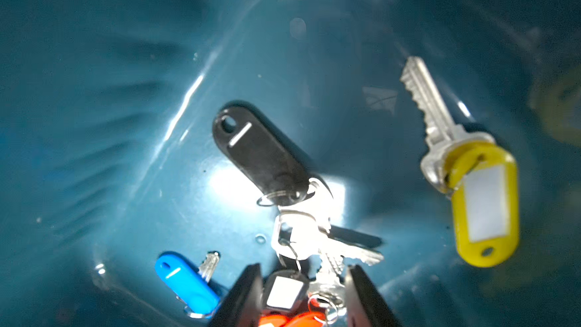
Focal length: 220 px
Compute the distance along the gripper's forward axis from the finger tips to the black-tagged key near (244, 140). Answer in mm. approx. 24 mm
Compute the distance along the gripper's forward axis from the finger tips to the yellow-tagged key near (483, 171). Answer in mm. approx. 8 mm
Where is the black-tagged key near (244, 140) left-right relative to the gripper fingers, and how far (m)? left 0.029 m
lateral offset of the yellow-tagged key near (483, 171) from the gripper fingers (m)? right 0.064 m
